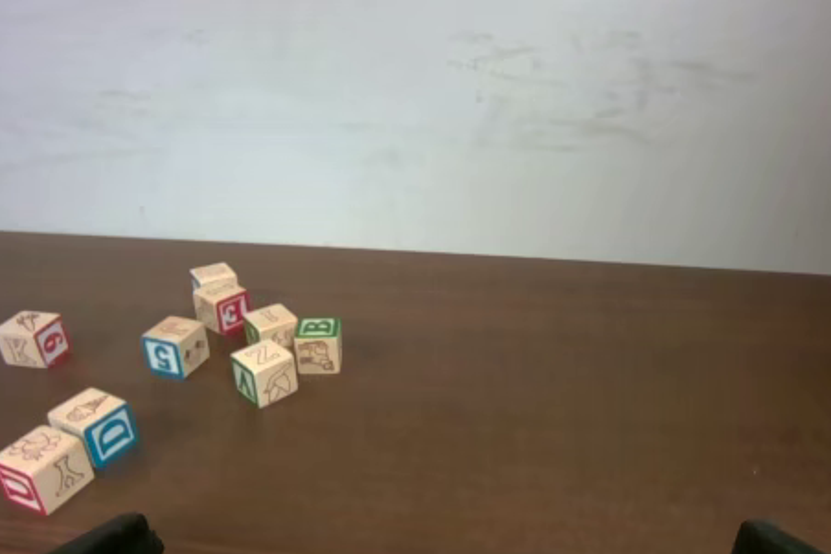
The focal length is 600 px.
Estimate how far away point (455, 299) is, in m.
0.538
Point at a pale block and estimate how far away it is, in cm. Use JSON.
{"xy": [43, 468], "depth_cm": 29.9}
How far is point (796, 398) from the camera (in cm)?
42.1
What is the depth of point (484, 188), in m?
0.589
